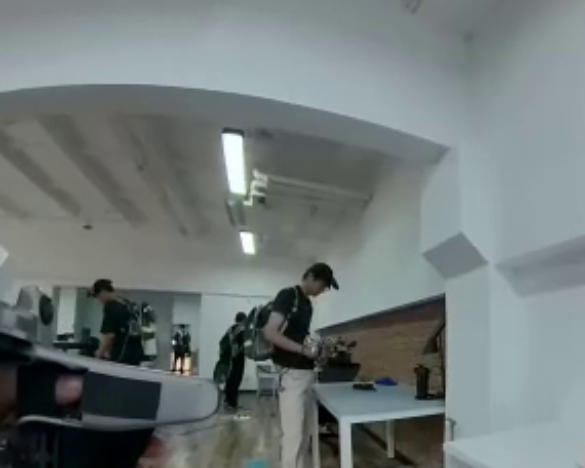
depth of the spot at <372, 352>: 3.15 m
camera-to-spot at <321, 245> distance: 6.01 m
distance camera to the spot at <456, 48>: 1.82 m
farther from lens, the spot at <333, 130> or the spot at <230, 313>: the spot at <230, 313>
